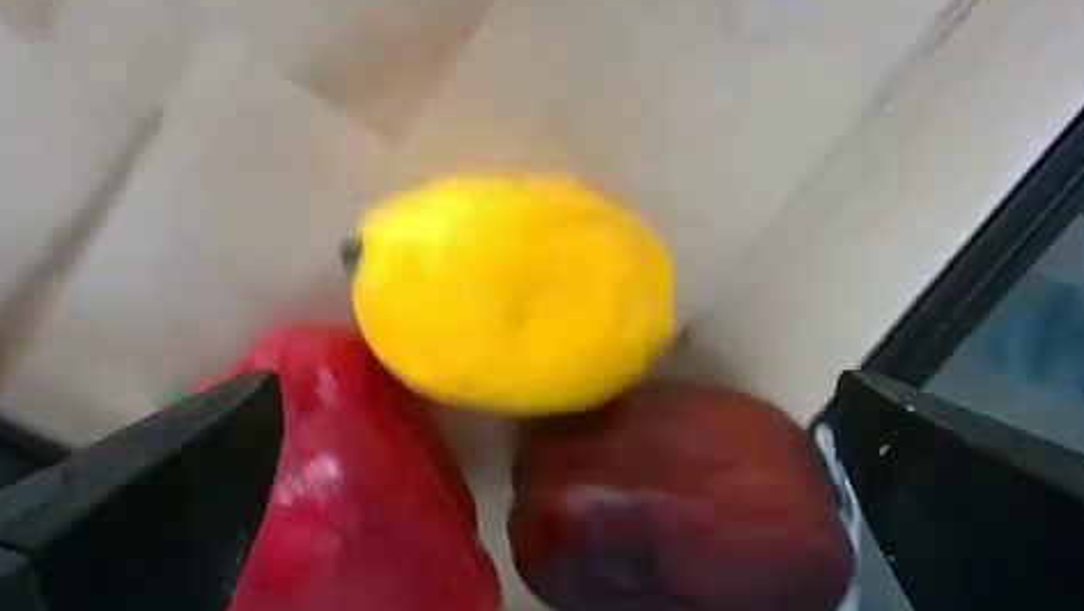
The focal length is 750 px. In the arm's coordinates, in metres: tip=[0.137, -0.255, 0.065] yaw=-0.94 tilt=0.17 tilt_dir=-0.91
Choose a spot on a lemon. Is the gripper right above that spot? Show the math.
Lemon: pixel (513, 292)
Where the gripper would land: (518, 313)
Error right in the picture ≈ -0.001 m
Error up in the picture ≈ 0.004 m
Picture right, in the arm's axes = (cos(yaw), sin(yaw)) = (cos(-0.94), sin(-0.94)) = (0.590, -0.808)
Picture up, in the arm's axes = (-sin(yaw), cos(yaw)) = (0.808, 0.590)
Move = error right × picture right + error up × picture up = -0.001 × (0.590, -0.808) + 0.004 × (0.808, 0.590) = (0.003, 0.003) m
New position = tip + move = (0.137, -0.255) + (0.003, 0.003) = (0.140, -0.252) m
Length of the move = √(0.003² + 0.003²) = 0.004 m
Lined up (within 0.02 m)? 0.004 < 0.02, so yes
